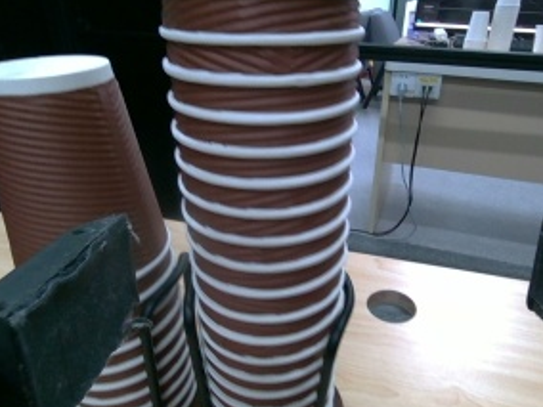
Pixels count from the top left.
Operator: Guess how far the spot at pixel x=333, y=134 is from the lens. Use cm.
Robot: 17.4 centimeters
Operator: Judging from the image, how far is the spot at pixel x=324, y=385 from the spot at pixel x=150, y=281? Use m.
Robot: 0.115 meters
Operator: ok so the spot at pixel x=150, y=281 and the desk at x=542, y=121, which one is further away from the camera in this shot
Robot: The desk at x=542, y=121
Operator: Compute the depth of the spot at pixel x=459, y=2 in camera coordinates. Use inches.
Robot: 62.9 inches
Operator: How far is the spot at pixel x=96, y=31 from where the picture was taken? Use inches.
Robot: 52.8 inches
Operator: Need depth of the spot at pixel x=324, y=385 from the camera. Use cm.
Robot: 23.2 centimeters
